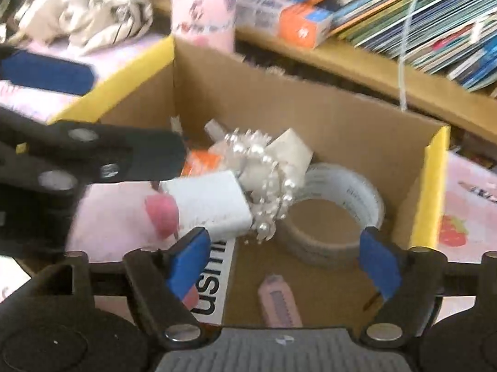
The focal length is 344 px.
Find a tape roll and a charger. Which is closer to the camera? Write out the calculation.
Tape roll: at (331, 213), depth ≈ 30.1 cm
Charger: at (212, 204), depth ≈ 21.5 cm
Compare the depths: 21.5 < 30.1
Closer to the camera: charger
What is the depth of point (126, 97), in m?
0.247
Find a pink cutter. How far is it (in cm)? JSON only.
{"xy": [276, 301], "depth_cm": 22.9}
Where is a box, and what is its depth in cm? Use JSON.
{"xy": [432, 195], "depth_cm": 18.5}
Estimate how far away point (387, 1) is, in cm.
40.4
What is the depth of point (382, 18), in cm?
43.1
